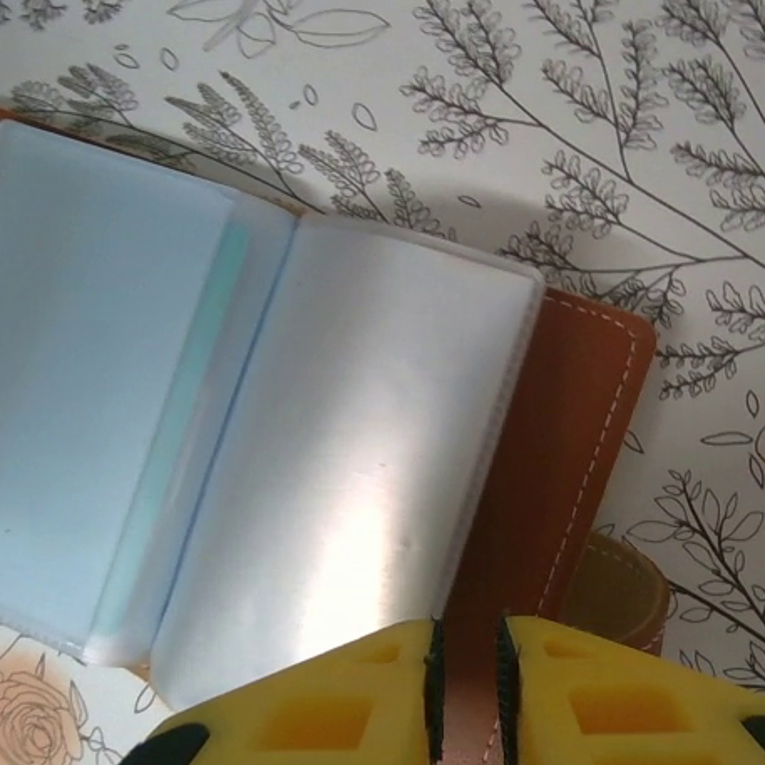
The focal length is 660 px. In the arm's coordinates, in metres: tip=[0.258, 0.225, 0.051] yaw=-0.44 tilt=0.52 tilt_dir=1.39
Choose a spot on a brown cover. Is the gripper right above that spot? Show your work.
Brown cover: pixel (568, 451)
Going straight down, the gripper lands at: (492, 599)
Offset right in the image ~ 0.015 m
Offset up in the image ~ 0.028 m
Image right, in the arm's axes = (cos(yaw), sin(yaw)) = (cos(-0.44), sin(-0.44)) = (0.905, -0.426)
Image up, in the arm's axes = (-sin(yaw), cos(yaw)) = (0.426, 0.905)
Move = offset right * image right + offset up * image up = 0.015 * (0.905, -0.426) + 0.028 * (0.426, 0.905) = (0.026, 0.019) m
Goal = tip + move = (0.258, 0.225) + (0.026, 0.019) = (0.284, 0.244) m
Distance to move = sqrt(0.026**2 + 0.019**2) = 0.032 m
Lined up (within 0.02 m)? 0.032 >= 0.02, so no
